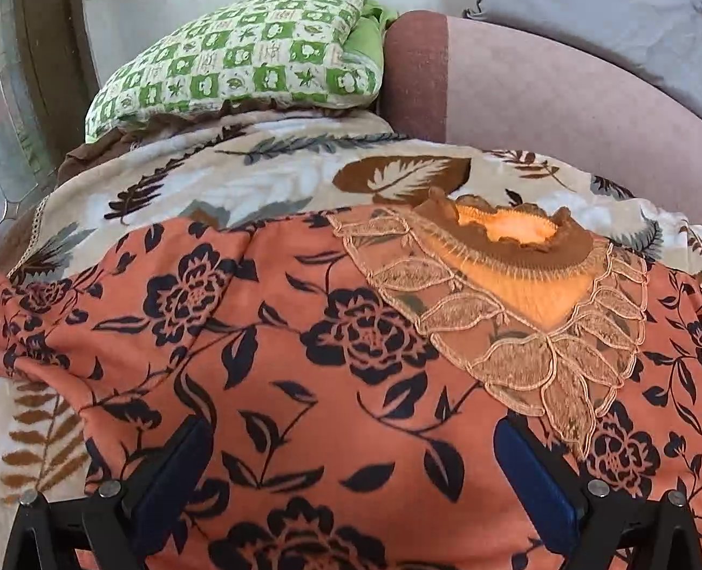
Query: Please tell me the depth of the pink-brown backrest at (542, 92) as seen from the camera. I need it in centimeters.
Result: 37.0
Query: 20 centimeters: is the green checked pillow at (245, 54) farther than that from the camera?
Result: yes
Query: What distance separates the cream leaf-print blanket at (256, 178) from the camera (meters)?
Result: 0.319
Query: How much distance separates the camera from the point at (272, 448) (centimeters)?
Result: 13.7
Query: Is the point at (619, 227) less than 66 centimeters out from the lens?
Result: yes
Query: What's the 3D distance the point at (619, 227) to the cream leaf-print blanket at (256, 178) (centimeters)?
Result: 40.7
